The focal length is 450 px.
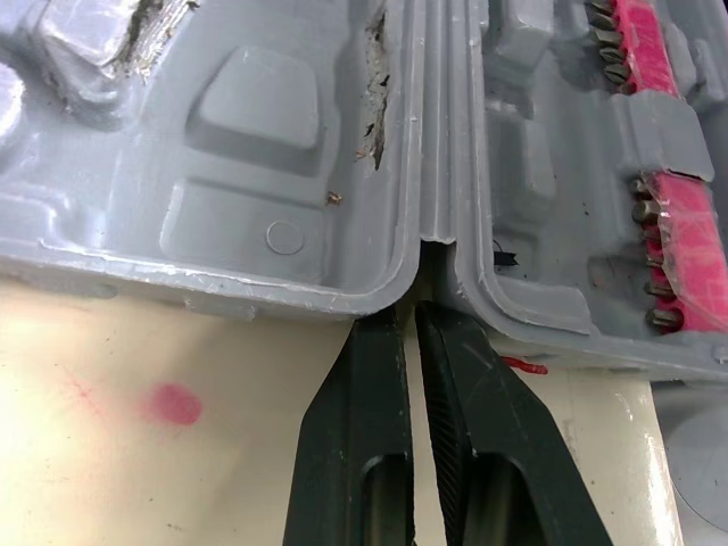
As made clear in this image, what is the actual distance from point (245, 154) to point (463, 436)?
0.238 ft

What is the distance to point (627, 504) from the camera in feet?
0.36

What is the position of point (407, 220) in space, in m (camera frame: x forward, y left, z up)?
(0.084, -0.008, 0.010)

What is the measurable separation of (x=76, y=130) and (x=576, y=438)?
0.13 meters

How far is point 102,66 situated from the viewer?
0.281ft

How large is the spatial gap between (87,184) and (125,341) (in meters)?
0.03

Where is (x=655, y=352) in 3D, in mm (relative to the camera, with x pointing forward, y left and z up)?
(99, -64, -18)

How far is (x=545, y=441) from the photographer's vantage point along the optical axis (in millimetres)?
61

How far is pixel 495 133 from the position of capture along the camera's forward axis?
122mm

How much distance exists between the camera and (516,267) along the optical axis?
114 millimetres

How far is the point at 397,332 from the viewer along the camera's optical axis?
0.261 feet

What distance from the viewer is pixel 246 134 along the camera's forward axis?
9.6cm

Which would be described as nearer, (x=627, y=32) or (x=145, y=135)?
(x=145, y=135)

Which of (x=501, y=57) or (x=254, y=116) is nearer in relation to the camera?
(x=254, y=116)

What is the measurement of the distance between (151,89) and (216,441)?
7.4 centimetres

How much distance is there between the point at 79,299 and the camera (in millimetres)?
83

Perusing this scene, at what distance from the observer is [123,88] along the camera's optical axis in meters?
0.09

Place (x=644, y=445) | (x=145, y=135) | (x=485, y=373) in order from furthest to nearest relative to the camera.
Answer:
(x=644, y=445) > (x=145, y=135) > (x=485, y=373)

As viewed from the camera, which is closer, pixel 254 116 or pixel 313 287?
pixel 313 287

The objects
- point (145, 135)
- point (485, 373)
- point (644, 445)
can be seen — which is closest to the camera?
point (485, 373)

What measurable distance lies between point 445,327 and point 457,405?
18mm

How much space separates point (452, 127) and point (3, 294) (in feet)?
0.30

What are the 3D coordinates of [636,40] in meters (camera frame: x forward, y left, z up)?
(0.145, -0.089, 0.076)
